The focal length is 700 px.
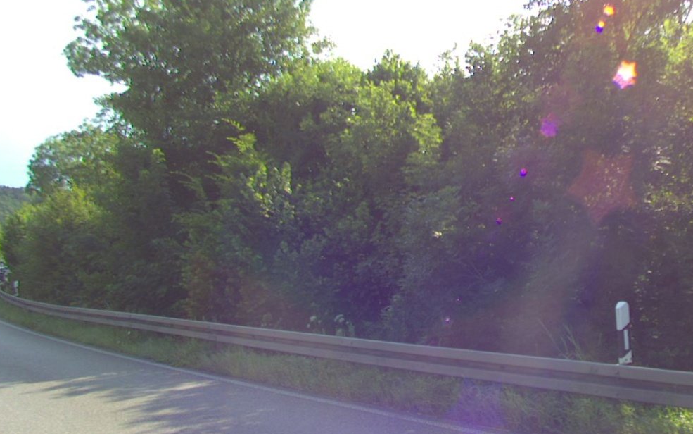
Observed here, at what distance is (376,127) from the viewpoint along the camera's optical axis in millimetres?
16017

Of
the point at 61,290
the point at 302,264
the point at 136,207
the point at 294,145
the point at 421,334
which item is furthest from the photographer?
the point at 61,290

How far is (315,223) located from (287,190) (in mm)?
997

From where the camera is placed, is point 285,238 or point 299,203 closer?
point 285,238

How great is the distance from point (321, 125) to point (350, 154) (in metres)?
2.54

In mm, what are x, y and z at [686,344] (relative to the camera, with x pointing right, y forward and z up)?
(4578, 8850, -1670)

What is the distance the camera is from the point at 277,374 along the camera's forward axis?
9997mm

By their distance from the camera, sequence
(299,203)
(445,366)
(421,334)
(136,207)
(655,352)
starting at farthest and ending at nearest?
1. (136,207)
2. (299,203)
3. (421,334)
4. (655,352)
5. (445,366)

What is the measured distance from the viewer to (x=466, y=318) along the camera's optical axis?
910 cm

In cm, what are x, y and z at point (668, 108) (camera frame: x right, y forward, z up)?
(431, 902, 144)

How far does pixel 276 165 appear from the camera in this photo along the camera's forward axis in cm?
1731

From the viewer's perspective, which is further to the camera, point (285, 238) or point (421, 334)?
point (285, 238)

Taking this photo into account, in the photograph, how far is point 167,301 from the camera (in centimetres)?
1928

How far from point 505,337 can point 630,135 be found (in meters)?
2.97

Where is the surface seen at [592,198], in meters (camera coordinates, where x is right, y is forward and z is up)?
(3.28, 9.04, 0.26)

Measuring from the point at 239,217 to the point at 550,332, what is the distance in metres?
8.15

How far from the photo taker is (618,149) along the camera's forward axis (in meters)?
8.32

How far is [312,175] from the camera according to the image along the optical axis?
19.7 m

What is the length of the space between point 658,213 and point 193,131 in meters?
15.5

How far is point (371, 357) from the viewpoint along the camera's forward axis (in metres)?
8.80

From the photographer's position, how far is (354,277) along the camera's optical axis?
14.4 m

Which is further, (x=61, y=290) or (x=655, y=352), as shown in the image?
(x=61, y=290)

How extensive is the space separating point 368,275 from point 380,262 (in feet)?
3.13
